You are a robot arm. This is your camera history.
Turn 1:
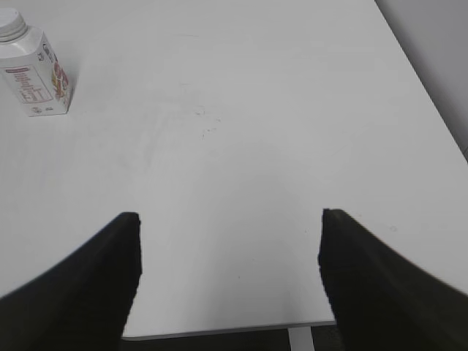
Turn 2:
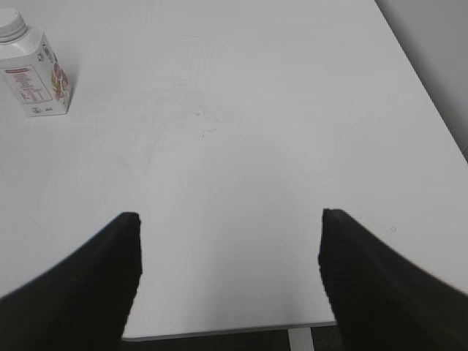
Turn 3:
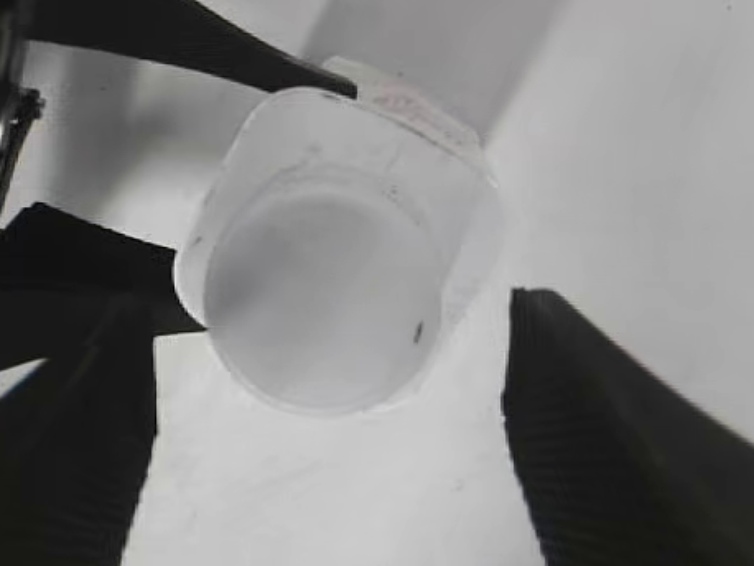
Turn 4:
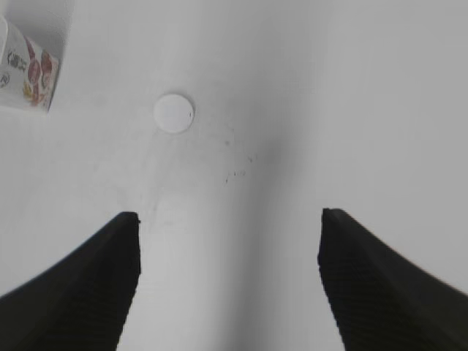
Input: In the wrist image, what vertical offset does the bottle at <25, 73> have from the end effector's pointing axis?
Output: Just 2 cm up.
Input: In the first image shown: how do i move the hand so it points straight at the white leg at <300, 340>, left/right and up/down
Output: The offset is 6 cm to the right and 21 cm down.
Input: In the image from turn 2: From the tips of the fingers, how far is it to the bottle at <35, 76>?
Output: 39 cm from the fingertips.
